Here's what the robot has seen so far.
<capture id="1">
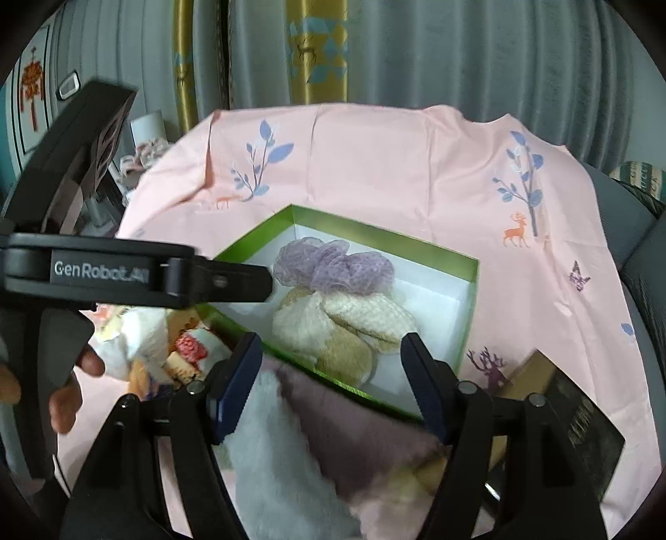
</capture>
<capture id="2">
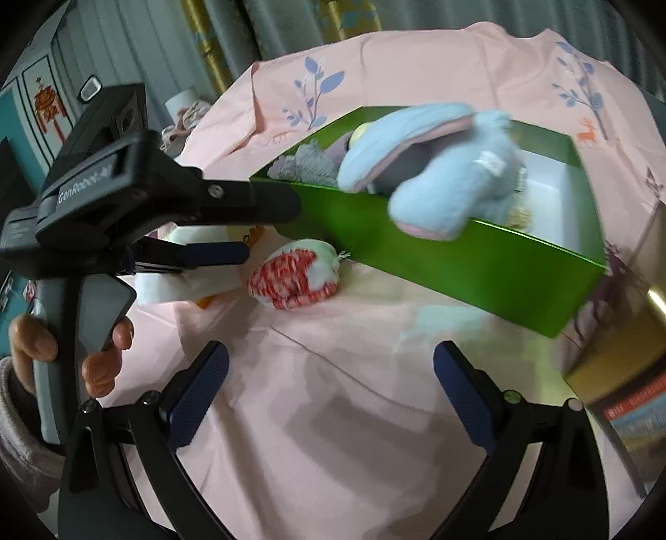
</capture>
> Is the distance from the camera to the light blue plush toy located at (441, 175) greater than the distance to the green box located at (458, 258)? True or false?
false
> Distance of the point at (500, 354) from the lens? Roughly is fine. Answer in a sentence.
The distance between the lens and the point at (500, 354) is 123mm.
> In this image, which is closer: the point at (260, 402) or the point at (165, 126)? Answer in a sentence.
Between the point at (260, 402) and the point at (165, 126), the one closer to the camera is the point at (260, 402).
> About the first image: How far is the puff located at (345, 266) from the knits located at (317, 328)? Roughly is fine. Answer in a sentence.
distance from the puff located at (345, 266) to the knits located at (317, 328) is roughly 58mm
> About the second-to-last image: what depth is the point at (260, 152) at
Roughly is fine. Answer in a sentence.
In camera coordinates, the point at (260, 152) has a depth of 504mm.
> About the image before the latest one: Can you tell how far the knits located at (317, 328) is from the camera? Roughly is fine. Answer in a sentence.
From the lens, the knits located at (317, 328) is about 211mm away.
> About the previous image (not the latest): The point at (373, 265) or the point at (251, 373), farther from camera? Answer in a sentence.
Between the point at (373, 265) and the point at (251, 373), the greater distance from the camera belongs to the point at (373, 265).
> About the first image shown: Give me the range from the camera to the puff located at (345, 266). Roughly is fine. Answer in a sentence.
In camera coordinates, the puff located at (345, 266) has a depth of 203mm.
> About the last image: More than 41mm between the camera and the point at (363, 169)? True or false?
true
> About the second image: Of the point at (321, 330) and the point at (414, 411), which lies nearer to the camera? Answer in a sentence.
Of the point at (321, 330) and the point at (414, 411), nearest the camera position is the point at (414, 411).
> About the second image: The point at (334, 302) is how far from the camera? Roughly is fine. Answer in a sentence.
The camera sees the point at (334, 302) at a depth of 182mm.
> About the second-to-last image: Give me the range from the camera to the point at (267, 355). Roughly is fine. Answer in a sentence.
The distance between the lens and the point at (267, 355) is 185mm.
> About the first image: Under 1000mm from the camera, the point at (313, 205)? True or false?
true
